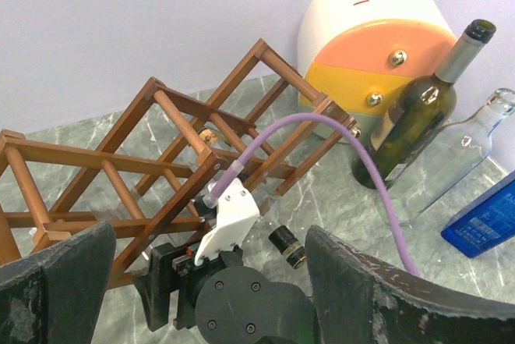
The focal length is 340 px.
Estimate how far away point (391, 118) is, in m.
0.49
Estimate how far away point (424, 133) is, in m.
0.47
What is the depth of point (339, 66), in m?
0.50
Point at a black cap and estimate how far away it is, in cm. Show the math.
Position in the image: (481, 29)
Endpoints: (469, 24), (492, 35)
Apparent size = sqrt((492 - 469)^2 + (35 - 24)^2) = 25 px
True size ≈ 2.8 cm
Depth = focal length * true size / apparent size = 340 * 2.8 / 25 = 38.1 cm
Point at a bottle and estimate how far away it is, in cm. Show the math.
Position in the image: (419, 111)
Endpoints: (412, 81), (450, 112)
Apparent size = sqrt((450 - 412)^2 + (112 - 81)^2) = 49 px
True size ≈ 6.6 cm
Depth = focal length * true size / apparent size = 340 * 6.6 / 49 = 45.8 cm
